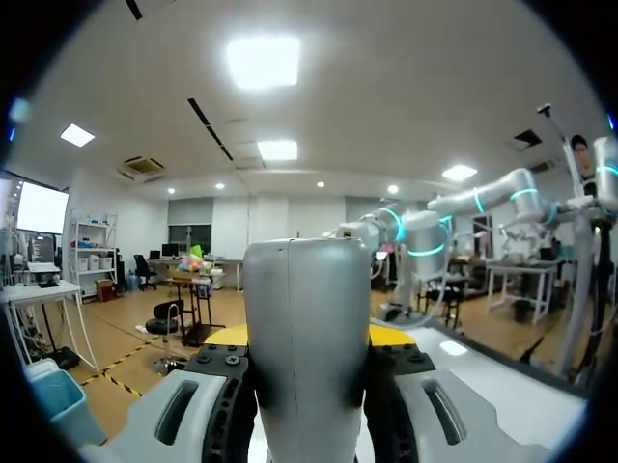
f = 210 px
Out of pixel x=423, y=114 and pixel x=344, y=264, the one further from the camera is pixel x=423, y=114.
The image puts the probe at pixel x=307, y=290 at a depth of seven centimetres.
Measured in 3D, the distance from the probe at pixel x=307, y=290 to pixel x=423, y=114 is two hundred seventy-two centimetres.
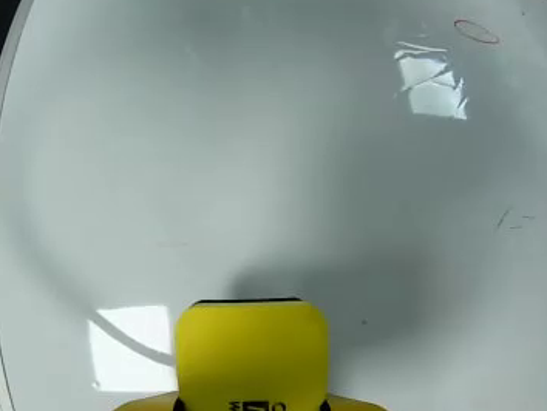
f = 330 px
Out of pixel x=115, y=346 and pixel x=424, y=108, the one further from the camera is pixel x=424, y=108.
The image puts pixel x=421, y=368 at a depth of sixteen centimetres.
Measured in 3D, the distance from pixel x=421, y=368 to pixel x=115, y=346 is seventeen centimetres.
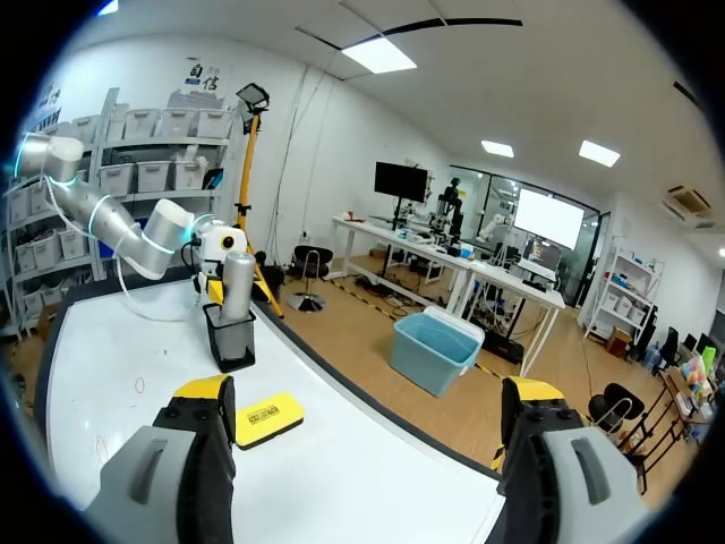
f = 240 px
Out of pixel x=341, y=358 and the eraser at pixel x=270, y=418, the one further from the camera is pixel x=341, y=358.
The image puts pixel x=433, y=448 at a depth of twenty-eight centimetres.
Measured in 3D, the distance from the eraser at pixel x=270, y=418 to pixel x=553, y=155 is four hundred seventy-five centimetres.
